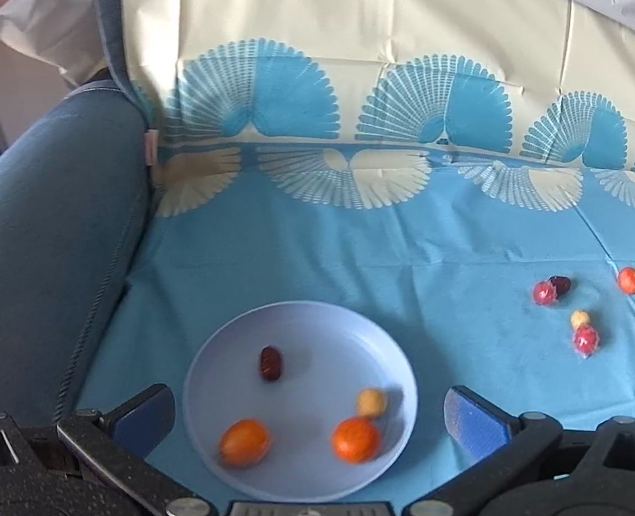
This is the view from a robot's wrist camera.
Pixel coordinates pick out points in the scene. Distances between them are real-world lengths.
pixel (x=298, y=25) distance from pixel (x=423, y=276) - 0.395 m
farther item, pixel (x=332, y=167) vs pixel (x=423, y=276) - pixel (x=332, y=167)
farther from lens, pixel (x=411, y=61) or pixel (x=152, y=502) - pixel (x=411, y=61)
